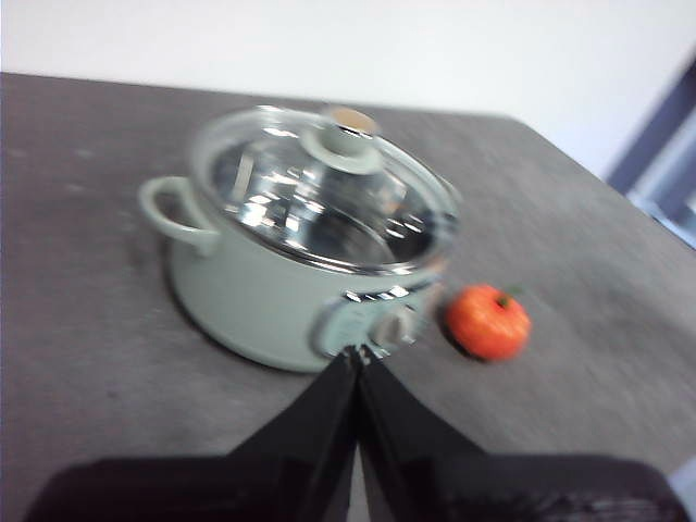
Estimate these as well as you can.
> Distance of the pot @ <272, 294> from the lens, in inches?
14.1 inches from the camera.
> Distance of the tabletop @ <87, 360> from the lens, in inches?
15.4 inches from the camera.
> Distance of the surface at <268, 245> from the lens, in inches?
13.4 inches from the camera.
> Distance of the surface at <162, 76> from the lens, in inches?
31.0 inches from the camera.
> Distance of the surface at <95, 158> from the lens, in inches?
23.0 inches from the camera.
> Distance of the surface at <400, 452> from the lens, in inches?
3.1 inches from the camera.
